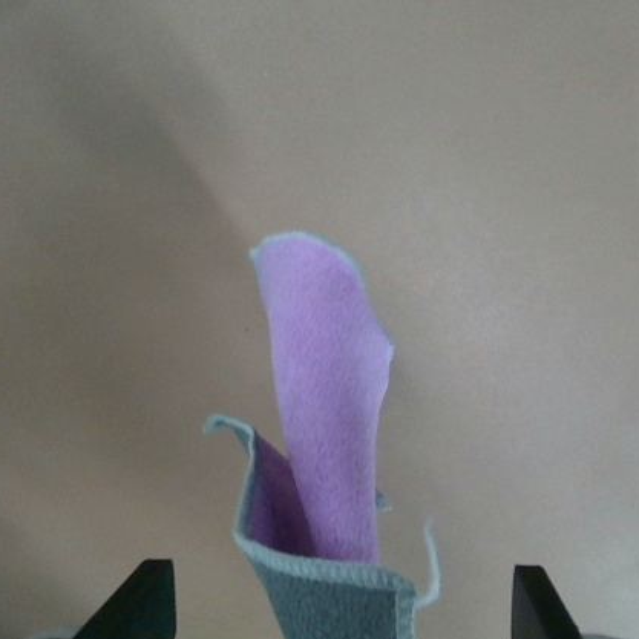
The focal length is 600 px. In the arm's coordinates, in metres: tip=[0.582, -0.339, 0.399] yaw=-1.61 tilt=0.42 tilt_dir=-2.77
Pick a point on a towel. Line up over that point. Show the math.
Towel: pixel (328, 458)
Where the gripper would land: (344, 598)
Error right in the picture ≈ 0.001 m
Error up in the picture ≈ 0.015 m
Picture right, in the arm's axes = (cos(yaw), sin(yaw)) = (cos(-1.61), sin(-1.61)) = (-0.039, -0.999)
Picture up, in the arm's axes = (-sin(yaw), cos(yaw)) = (0.999, -0.039)
Move = error right × picture right + error up × picture up = 0.001 × (-0.039, -0.999) + 0.015 × (0.999, -0.039) = (0.015, -0.002) m
Goal = tip + move = (0.582, -0.339) + (0.015, -0.002) = (0.597, -0.341) m
Length of the move = √(0.015² + (-0.002)²) = 0.015 m
Lined up before moving (within 0.02 m)? 0.015 < 0.02, so yes
